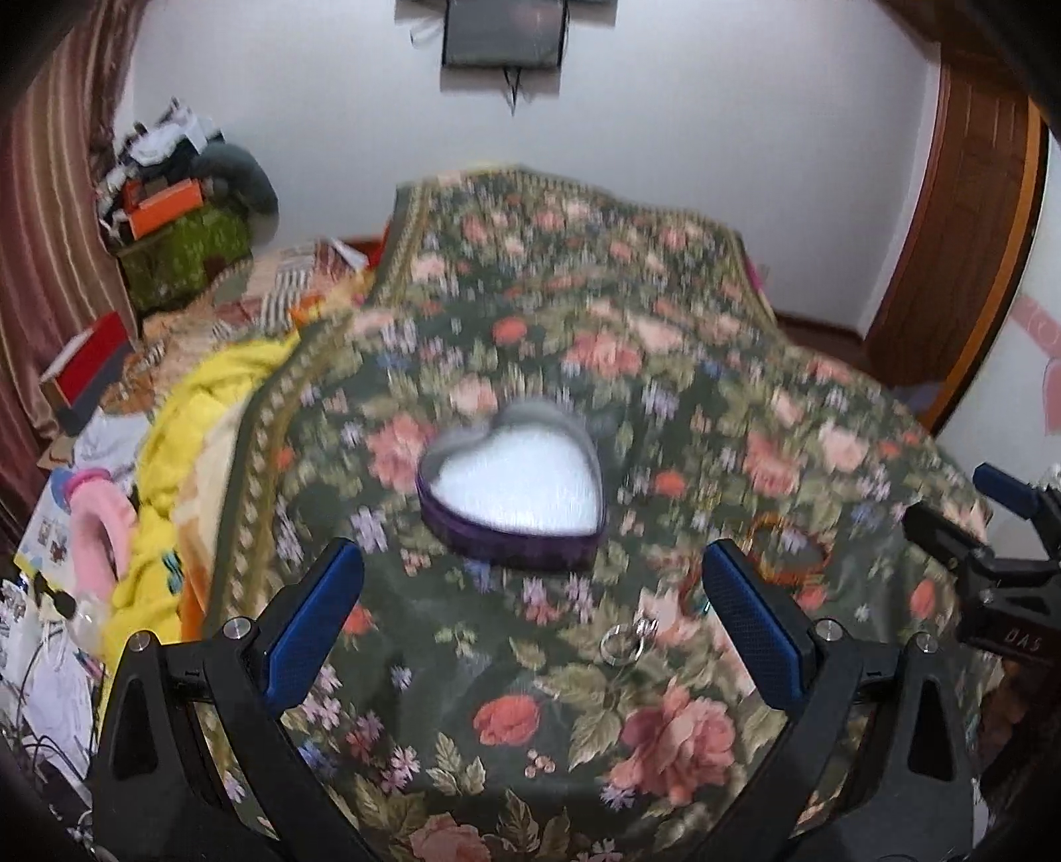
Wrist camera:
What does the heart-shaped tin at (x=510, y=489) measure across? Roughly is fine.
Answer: Looks like 9 centimeters.
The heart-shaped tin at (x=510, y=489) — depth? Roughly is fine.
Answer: 21 centimeters.
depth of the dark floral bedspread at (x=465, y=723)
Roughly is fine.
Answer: Close to 14 centimeters.
